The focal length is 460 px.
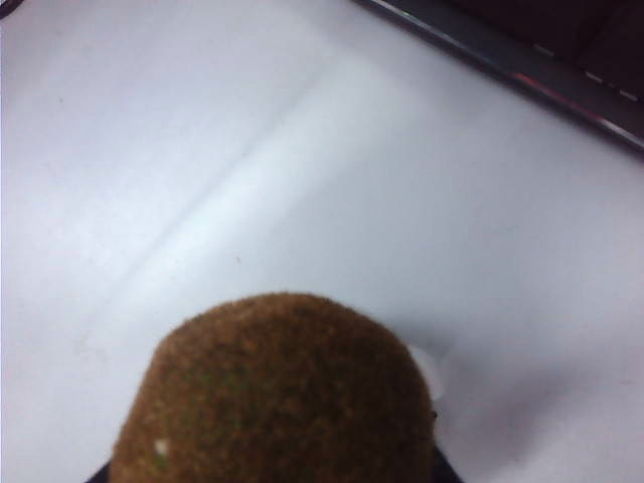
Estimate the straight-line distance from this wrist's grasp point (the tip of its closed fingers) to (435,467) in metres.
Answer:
0.03

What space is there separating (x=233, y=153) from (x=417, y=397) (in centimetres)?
13.2

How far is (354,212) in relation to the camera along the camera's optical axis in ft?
0.55

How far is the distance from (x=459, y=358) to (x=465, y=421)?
2.0 centimetres

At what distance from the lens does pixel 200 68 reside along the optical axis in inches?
7.43

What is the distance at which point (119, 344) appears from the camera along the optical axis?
0.19 m

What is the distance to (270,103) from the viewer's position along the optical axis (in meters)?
0.18

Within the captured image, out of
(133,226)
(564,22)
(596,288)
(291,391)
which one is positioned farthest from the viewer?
(133,226)

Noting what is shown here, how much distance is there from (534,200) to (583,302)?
36 mm

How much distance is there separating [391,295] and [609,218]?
7.4 cm

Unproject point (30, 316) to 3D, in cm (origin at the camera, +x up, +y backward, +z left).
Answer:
(-3.3, -19.8, 12.8)

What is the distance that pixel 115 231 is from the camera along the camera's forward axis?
7.55 inches

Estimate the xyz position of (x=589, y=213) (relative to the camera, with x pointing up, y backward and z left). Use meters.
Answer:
(0.009, -0.149, -0.085)

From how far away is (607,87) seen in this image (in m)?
0.13

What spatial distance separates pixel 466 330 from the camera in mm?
156

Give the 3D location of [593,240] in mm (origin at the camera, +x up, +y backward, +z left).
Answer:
(0, -149, -86)

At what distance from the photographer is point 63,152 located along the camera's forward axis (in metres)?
0.20

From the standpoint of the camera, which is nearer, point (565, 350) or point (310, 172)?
point (565, 350)

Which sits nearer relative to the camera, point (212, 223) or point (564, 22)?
point (564, 22)

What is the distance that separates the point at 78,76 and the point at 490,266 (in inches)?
7.48

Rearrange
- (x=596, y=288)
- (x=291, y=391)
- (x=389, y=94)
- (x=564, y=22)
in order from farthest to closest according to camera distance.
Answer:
(x=389, y=94) → (x=596, y=288) → (x=564, y=22) → (x=291, y=391)

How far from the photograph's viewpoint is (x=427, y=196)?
0.533ft

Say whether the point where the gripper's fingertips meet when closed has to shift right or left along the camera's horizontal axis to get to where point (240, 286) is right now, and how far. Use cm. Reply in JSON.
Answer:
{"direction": "left", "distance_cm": 2.5}

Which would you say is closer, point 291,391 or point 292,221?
point 291,391

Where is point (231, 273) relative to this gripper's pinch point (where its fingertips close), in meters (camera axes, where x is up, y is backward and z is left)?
(0.024, -0.082, 0.028)

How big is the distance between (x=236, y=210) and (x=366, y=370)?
12.0 cm

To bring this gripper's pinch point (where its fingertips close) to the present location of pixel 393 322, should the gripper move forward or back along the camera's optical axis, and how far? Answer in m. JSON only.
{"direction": "forward", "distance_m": 0.066}
